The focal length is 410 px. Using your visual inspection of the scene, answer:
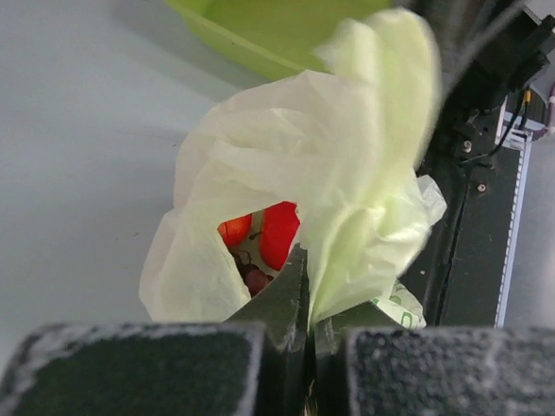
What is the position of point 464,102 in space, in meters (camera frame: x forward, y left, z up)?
(0.484, -0.235, 0.132)

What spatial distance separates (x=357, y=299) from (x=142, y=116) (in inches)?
18.70

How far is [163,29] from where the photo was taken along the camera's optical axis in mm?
555

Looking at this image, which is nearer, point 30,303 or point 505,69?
point 505,69

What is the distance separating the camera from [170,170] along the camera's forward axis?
0.484 m

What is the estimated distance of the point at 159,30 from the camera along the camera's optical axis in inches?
21.87

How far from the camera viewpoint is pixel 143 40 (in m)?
0.550

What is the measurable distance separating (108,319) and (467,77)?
1.572ft

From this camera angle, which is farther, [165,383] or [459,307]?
[459,307]

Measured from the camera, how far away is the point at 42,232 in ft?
1.519

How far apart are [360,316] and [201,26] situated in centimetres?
46.9

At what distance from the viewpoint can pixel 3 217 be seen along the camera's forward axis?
47.0cm

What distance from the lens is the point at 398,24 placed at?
0.085 metres

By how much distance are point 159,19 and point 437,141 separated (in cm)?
40.5

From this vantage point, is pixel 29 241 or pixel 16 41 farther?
pixel 16 41

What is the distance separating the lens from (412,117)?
8.5 centimetres

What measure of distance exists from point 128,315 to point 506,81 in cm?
46.7

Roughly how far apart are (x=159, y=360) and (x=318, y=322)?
50 mm

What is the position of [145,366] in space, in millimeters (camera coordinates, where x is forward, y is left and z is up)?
(33, 10, -13)

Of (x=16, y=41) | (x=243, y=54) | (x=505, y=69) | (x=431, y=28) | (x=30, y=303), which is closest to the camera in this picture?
(x=431, y=28)

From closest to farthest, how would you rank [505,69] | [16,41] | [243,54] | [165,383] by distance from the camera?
[165,383] < [505,69] < [243,54] < [16,41]

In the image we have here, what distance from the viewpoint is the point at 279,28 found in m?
0.550

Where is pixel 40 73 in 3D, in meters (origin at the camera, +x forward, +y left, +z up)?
(0.535, 0.295, 0.169)
